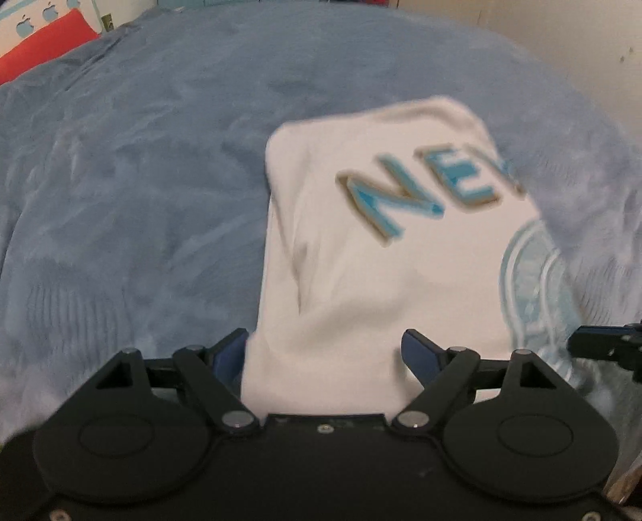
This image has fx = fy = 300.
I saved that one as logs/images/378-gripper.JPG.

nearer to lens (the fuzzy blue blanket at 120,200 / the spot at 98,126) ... The fuzzy blue blanket at 120,200.
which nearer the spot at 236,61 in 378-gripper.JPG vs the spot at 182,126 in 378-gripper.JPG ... The spot at 182,126 in 378-gripper.JPG.
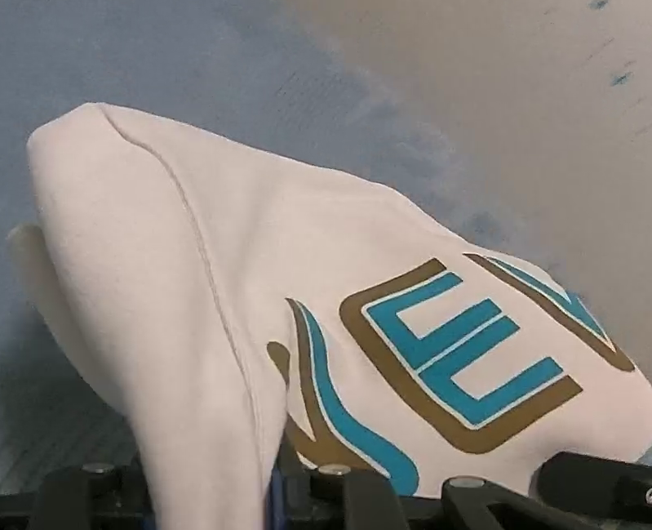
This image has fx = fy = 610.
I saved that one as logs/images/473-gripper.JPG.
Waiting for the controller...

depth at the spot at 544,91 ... 1363 millimeters.
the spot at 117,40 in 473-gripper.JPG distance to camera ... 506 millimeters.
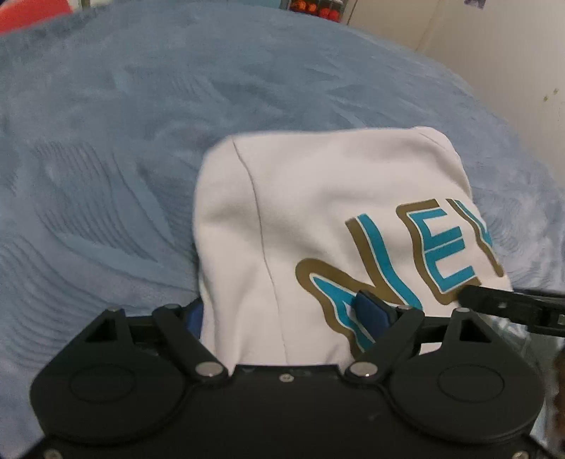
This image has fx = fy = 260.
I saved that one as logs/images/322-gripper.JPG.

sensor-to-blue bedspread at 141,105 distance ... 254 millimeters.
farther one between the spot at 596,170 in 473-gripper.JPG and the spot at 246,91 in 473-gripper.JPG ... The spot at 596,170 in 473-gripper.JPG.
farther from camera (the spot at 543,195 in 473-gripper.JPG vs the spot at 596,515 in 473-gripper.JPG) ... The spot at 543,195 in 473-gripper.JPG.
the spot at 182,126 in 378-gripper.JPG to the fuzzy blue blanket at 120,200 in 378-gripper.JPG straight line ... 151 millimeters.
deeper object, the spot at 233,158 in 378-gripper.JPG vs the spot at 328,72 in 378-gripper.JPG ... The spot at 328,72 in 378-gripper.JPG.
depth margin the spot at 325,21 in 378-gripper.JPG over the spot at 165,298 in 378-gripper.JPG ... 472 millimeters.
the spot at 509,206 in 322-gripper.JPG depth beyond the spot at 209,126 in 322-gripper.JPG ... 74 millimeters.
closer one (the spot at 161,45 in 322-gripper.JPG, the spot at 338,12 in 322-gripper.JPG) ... The spot at 161,45 in 322-gripper.JPG.
